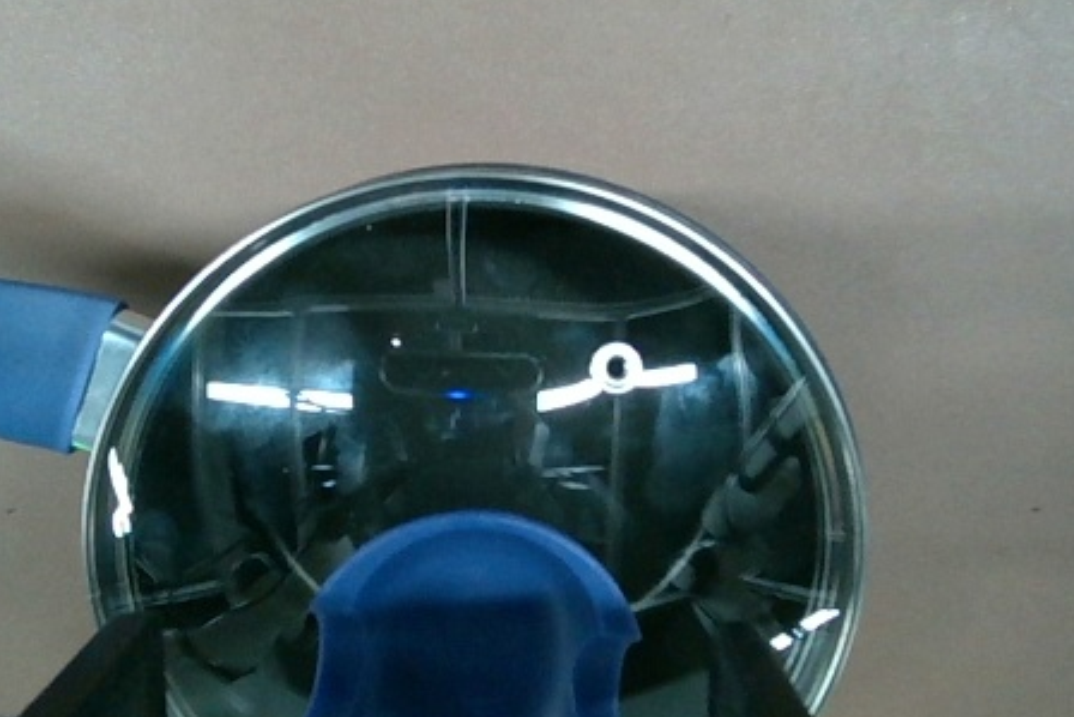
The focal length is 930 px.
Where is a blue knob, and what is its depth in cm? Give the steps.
Position in the image: (471, 677)
Edge pixels: (315, 667), (619, 686)
Span in the image = √((619 − 315)² + (686 − 667)²) = 305 px
Physical span ≈ 5.2 cm
Depth = focal length × physical span / span in the image = 930 × 5.2 / 305 = 15.9 cm
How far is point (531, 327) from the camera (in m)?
0.20
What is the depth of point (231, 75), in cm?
26.8
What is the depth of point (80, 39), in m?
0.27
